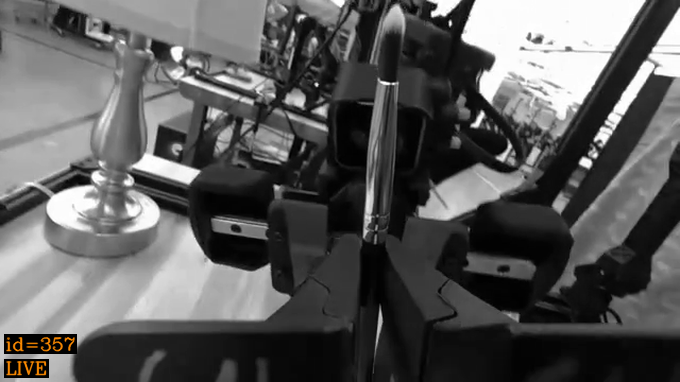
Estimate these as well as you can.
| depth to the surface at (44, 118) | 2.468 meters |
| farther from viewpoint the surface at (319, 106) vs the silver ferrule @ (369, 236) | the surface at (319, 106) |
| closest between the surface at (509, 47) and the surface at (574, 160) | the surface at (574, 160) |
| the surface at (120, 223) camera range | 0.429 meters |
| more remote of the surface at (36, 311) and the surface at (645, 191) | the surface at (645, 191) |
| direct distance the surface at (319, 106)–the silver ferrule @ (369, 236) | 1.690 meters |
